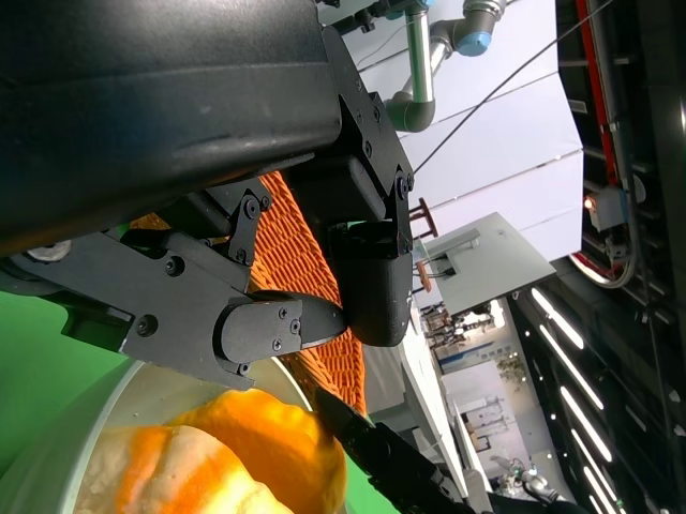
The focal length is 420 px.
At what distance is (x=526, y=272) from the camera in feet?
4.183

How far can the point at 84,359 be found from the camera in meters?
0.236

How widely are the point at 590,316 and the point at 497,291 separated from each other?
3919 millimetres

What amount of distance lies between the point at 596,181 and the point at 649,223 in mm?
606

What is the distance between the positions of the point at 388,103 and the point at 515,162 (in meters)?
0.727

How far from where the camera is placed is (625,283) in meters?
3.955

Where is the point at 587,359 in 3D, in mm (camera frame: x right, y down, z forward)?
(2699, 1157, 4743)

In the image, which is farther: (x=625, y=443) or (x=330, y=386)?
(x=625, y=443)

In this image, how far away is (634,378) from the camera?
4226 millimetres

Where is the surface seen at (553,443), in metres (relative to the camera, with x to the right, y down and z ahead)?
(2.456, 2.252, 5.036)

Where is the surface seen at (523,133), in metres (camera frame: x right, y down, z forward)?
(0.747, -0.534, 1.805)

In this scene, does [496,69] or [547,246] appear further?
[547,246]

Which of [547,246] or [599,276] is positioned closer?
[547,246]

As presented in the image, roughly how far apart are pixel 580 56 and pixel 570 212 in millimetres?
1843

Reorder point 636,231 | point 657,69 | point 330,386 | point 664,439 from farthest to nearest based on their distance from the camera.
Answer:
1. point 664,439
2. point 636,231
3. point 657,69
4. point 330,386

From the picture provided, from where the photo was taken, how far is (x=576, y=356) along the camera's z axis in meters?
4.775

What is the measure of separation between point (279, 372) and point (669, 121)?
333.8cm

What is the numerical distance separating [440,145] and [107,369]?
1737 millimetres

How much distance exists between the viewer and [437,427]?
1.214 m

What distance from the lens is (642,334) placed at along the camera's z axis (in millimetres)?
3953

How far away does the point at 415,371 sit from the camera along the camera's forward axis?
1.149 metres

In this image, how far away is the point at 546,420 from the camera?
5.009m

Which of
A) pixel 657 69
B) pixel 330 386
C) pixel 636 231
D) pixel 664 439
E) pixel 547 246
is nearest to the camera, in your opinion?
pixel 330 386
